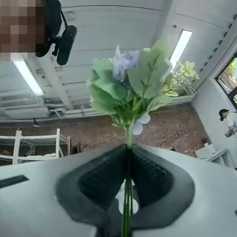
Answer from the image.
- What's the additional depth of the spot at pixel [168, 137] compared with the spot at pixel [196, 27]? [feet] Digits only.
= 5.2
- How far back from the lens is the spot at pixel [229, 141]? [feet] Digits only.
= 7.1
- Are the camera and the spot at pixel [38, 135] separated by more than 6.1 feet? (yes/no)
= Yes
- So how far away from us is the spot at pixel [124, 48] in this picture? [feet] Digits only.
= 5.5
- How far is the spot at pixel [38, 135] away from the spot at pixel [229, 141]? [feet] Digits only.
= 16.5
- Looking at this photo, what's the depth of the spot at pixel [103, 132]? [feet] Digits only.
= 9.5
